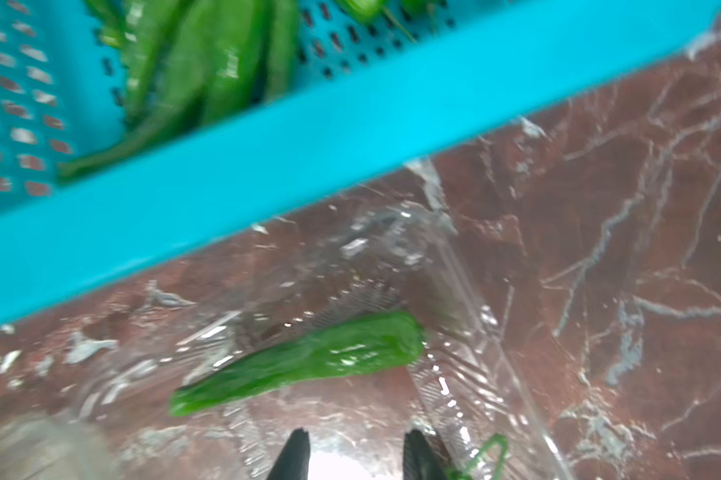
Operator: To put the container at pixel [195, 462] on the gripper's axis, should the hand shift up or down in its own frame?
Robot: down
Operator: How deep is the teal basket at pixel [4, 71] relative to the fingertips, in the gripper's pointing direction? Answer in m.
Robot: 0.086 m
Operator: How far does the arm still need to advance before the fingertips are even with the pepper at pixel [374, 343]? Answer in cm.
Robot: 4.7 cm
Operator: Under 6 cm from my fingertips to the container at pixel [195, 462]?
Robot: no
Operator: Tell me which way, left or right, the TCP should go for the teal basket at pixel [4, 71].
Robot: left
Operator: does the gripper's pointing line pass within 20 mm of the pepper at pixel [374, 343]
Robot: yes
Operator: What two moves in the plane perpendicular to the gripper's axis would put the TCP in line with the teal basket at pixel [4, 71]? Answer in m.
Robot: left 0.142 m; up 0.090 m
